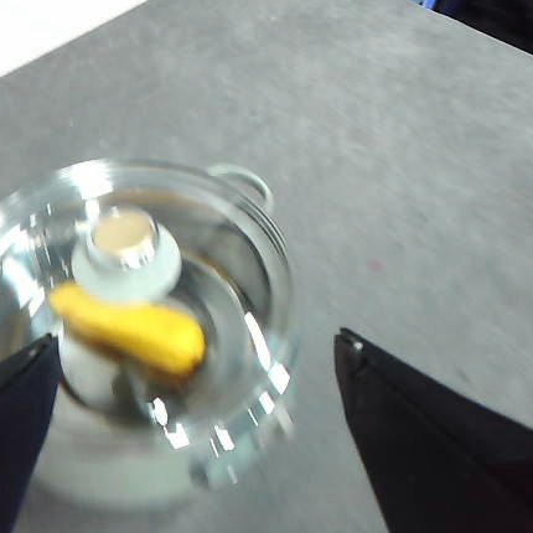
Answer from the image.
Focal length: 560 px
Gripper needs clearance from the corn. Right or left?
[A] left
[B] right
Answer:
B
Quick check: is the hand left or right of the knob in the frame?
[A] left
[B] right
Answer:
B
